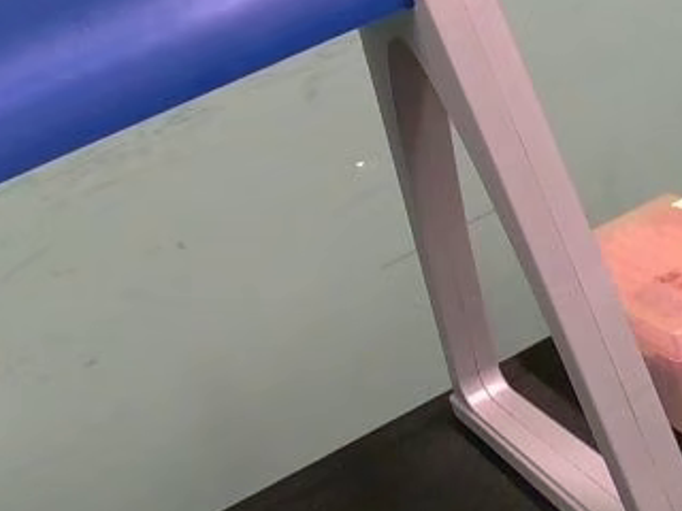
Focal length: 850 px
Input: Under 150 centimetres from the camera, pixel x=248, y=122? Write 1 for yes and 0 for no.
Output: 1
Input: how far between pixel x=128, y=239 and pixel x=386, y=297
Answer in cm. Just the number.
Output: 20.8
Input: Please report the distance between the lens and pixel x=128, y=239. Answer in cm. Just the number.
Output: 61.9
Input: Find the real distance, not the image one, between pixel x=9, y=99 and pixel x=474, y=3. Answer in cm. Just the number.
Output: 12.7
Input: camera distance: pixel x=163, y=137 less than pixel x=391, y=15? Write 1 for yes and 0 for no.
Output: 0
